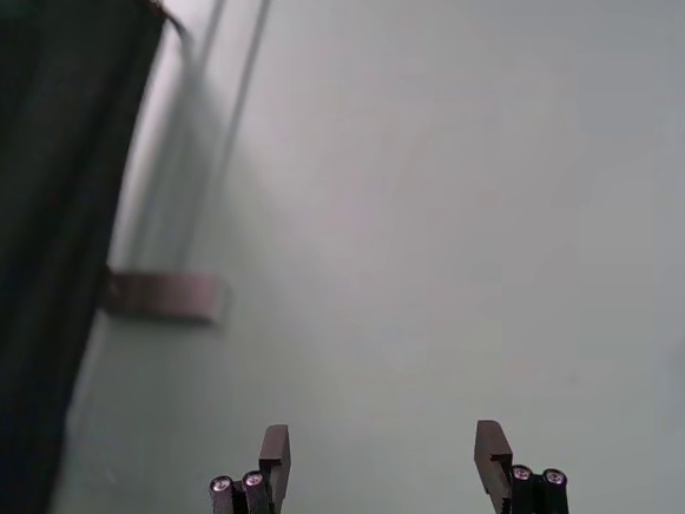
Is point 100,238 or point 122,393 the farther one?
point 100,238

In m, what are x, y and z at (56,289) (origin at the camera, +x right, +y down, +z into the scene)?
(-0.524, 0.060, 0.851)

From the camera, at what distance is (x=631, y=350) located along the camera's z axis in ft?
2.05

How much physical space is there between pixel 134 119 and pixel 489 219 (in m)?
0.78

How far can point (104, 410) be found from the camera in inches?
33.40

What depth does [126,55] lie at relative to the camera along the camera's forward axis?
3.372 feet

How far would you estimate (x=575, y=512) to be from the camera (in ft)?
1.94

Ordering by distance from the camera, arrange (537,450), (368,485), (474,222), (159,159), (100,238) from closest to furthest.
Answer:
1. (537,450)
2. (368,485)
3. (474,222)
4. (100,238)
5. (159,159)

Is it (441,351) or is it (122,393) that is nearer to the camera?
(441,351)

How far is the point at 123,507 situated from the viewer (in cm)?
78.0

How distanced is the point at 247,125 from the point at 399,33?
353 mm

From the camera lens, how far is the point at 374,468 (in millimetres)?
680

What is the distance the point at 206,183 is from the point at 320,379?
18.08 inches

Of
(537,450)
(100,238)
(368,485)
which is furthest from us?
(100,238)

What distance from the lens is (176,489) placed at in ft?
2.50

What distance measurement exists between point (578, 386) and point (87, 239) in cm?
88.9

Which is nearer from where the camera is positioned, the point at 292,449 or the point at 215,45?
the point at 292,449

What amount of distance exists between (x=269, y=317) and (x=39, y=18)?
0.69 metres

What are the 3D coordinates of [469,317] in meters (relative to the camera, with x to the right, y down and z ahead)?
(0.195, 0.093, 0.705)

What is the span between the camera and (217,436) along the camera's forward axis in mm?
768

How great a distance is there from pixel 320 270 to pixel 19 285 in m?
0.52

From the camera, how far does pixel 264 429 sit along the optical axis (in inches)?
29.47

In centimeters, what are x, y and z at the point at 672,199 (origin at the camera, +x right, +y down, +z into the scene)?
(48.7, -8.4, 67.2)
